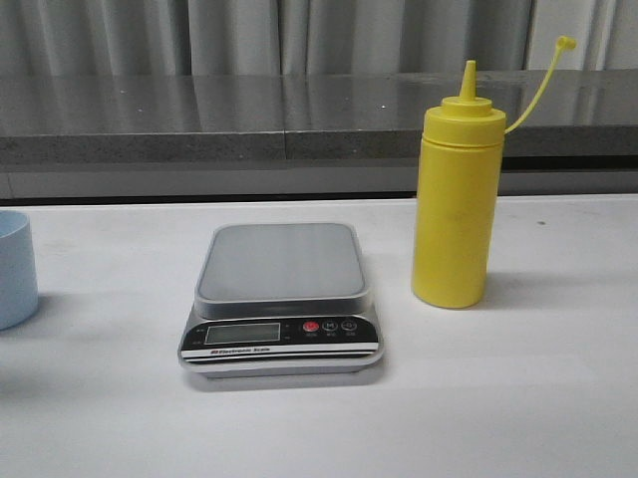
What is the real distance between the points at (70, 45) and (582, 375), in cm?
128.8
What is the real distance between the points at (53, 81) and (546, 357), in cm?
136.7
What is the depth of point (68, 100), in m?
1.232
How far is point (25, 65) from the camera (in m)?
1.234
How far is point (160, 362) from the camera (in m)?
0.364
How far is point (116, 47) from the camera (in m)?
1.204
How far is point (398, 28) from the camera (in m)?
1.177
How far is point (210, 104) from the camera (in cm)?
123.3
